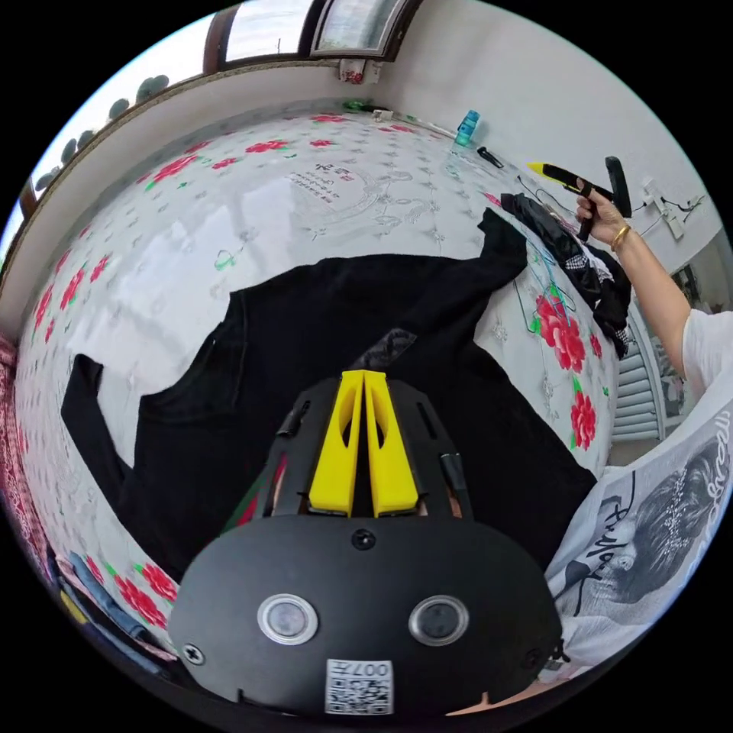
range to the floral sheet at <252, 198> (cm):
30.2
depth reading for the spot at <407, 228> (cm):
33.6
the spot at <256, 221> camera range (cm):
28.5
the spot at <256, 221> distance from the black shirt at <305, 336> (cm):
25.6
